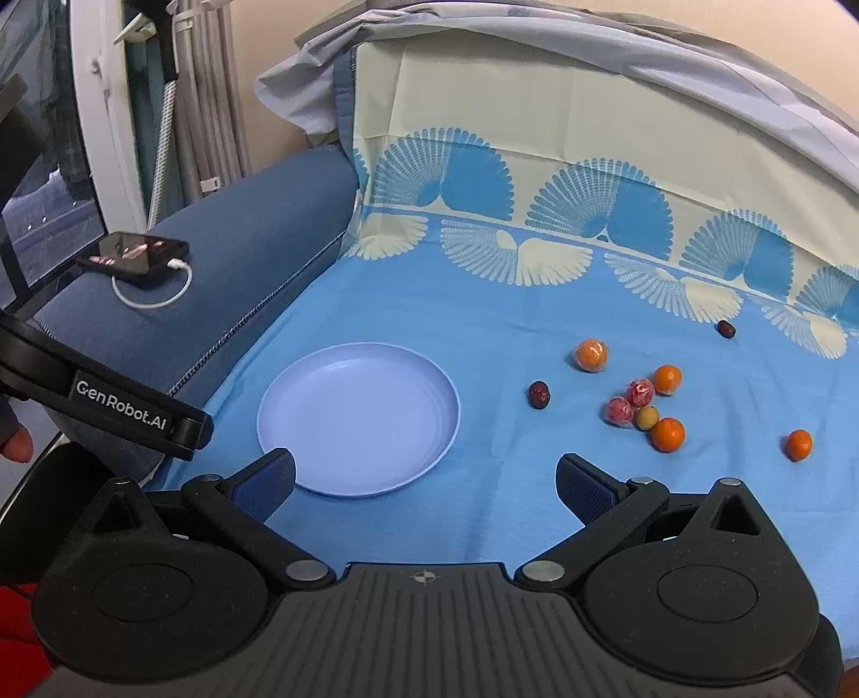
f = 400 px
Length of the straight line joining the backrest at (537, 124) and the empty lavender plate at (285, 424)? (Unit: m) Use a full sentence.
The empty lavender plate at (285, 424) lies at a distance from the backrest at (537, 124) of about 0.611 m.
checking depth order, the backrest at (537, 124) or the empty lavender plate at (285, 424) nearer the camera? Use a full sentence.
Comparing the backrest at (537, 124) and the empty lavender plate at (285, 424), the smaller distance from the camera belongs to the empty lavender plate.
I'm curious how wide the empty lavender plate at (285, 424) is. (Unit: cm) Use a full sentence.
The empty lavender plate at (285, 424) has a width of 20.5 cm.
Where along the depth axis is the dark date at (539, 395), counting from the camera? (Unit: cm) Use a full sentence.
The dark date at (539, 395) sits 42.1 cm from the camera.
